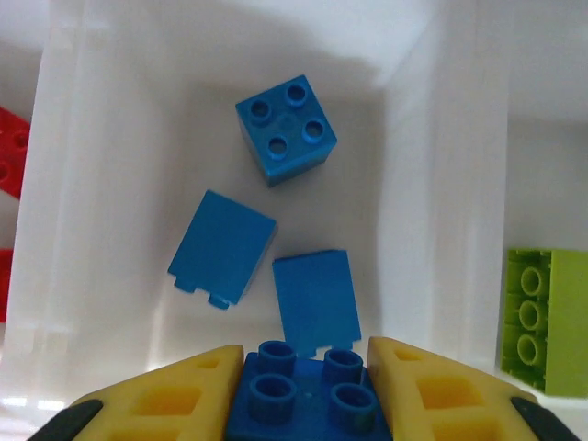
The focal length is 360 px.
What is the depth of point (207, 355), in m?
0.083
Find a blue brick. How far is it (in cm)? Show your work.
Pixel: (227, 238)
Edges: (202, 289), (243, 206)
Apparent span = sqrt((243 - 202)**2 + (289 - 206)**2) = 93 px
Real span ~ 3.7 cm
Depth = focal length * real span / apparent span = 360 * 3.7 / 93 = 14.3 cm
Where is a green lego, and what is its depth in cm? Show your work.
Pixel: (544, 354)
Edges: (544, 250), (544, 391)
Apparent span = 391 - 250 = 141 px
Real span ~ 6.2 cm
Depth = focal length * real span / apparent span = 360 * 6.2 / 141 = 15.8 cm
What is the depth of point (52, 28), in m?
0.105
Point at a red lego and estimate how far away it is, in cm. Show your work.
Pixel: (15, 129)
Edges: (15, 115), (15, 197)
Apparent span = 197 - 115 = 82 px
Real span ~ 3.7 cm
Depth = focal length * real span / apparent span = 360 * 3.7 / 82 = 16.2 cm
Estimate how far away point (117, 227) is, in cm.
12.6
